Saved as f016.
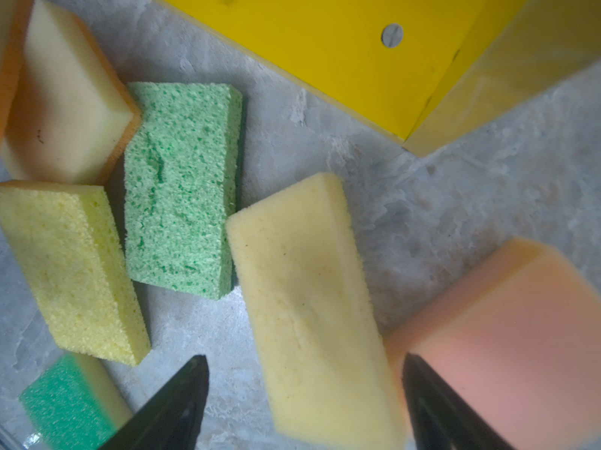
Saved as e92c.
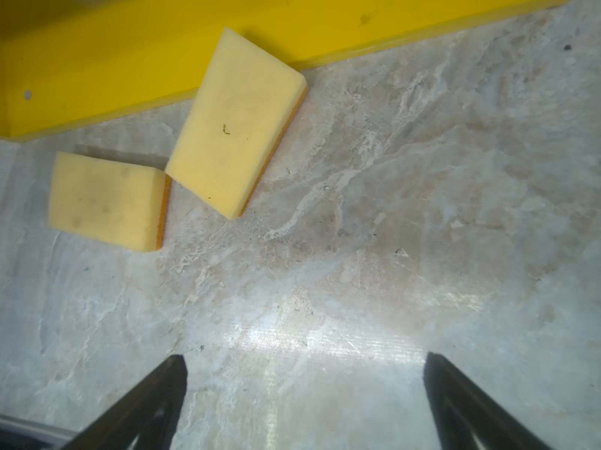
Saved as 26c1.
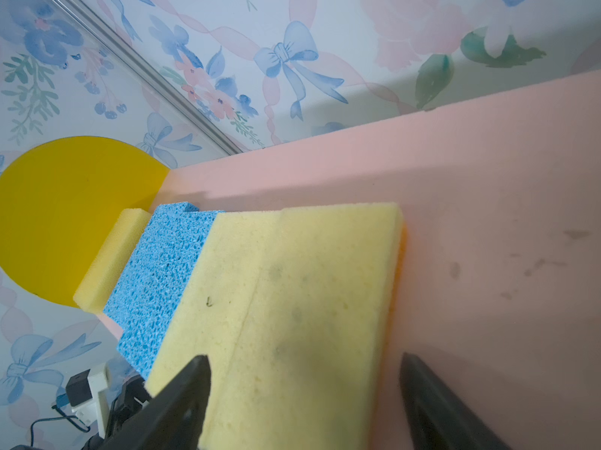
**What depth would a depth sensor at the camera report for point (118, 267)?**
27.9 centimetres

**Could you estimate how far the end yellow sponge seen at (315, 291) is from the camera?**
11.5 centimetres

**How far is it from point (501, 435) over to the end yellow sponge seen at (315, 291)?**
7.5 centimetres

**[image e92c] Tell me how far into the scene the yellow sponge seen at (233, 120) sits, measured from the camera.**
19.2 centimetres

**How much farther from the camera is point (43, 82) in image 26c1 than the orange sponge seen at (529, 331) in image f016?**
42.8 centimetres

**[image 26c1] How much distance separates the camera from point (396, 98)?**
41.7 centimetres

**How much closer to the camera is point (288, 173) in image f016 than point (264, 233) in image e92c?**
6.4 centimetres

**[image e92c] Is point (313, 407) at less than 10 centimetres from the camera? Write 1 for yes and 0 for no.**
0

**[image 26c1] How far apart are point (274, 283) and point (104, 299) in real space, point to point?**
24.1 centimetres

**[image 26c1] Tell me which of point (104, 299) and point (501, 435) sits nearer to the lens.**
point (501, 435)

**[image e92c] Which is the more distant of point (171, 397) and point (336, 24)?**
point (336, 24)

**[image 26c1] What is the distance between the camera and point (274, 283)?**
13.0 centimetres

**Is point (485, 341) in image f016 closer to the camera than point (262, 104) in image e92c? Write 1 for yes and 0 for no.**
1

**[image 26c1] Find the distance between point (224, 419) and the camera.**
11.4 centimetres

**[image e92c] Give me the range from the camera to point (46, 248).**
27.8 centimetres

